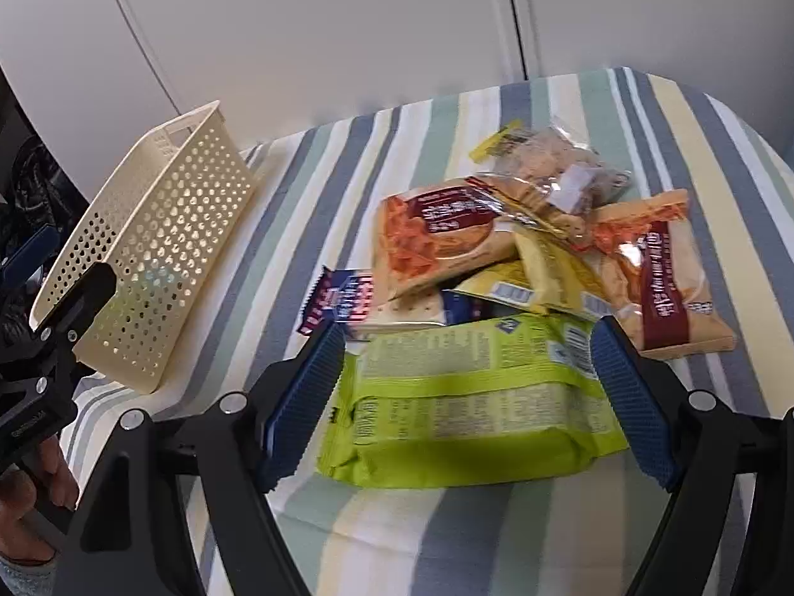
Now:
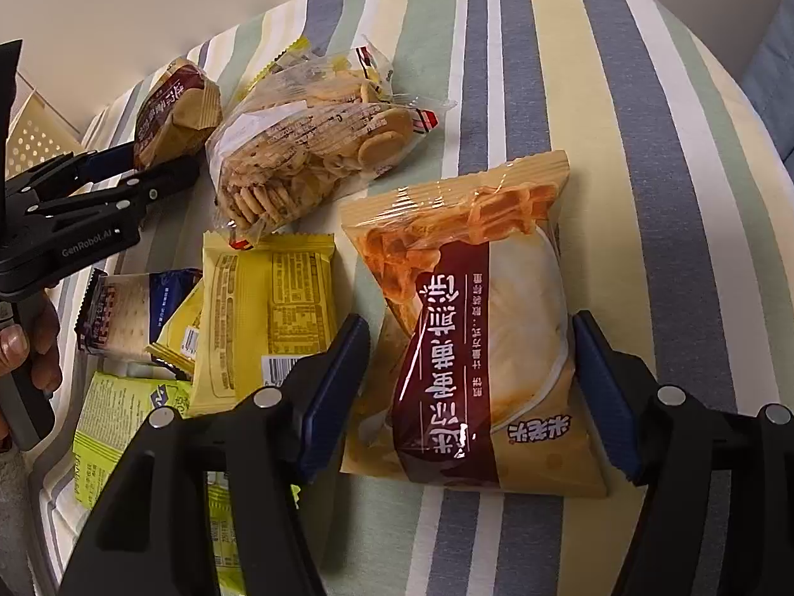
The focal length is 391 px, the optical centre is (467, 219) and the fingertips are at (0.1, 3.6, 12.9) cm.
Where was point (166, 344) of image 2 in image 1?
[480, 296]
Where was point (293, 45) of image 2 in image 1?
[512, 124]
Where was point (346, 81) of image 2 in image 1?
[578, 153]
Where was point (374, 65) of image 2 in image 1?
[583, 147]
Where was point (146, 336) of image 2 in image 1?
[437, 307]
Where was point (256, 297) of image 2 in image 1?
[565, 260]
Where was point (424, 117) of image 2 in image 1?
[623, 177]
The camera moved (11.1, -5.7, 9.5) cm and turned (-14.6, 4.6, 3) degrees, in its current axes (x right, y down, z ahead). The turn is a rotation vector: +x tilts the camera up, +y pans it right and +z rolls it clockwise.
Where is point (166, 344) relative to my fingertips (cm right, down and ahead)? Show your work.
Match in image 1: (480, 296)
Lens distortion: too large to triangulate
Depth by eye ≈ 11.2 cm
Right of the camera ≈ -11.7 cm
Down from the camera ≈ 4.9 cm
From the fingertips = (right, down, depth) - fingertips = (-11.7, 4.9, 11.2) - (0.1, 3.6, 12.9) = (-11.8, 1.3, -1.7) cm
Is that point where the fingertips would close? no
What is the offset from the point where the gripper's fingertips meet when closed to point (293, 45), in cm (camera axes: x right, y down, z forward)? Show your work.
Match in image 1: (512, 124)
Lens distortion: too large to triangulate
Depth by eye ≈ 20.4 cm
Right of the camera ≈ -10.6 cm
Down from the camera ≈ -10.5 cm
From the fingertips = (right, down, depth) - fingertips = (-10.6, -10.5, 20.4) - (0.1, 3.6, 12.9) = (-10.7, -14.1, 7.5) cm
Is that point where the fingertips would close? no
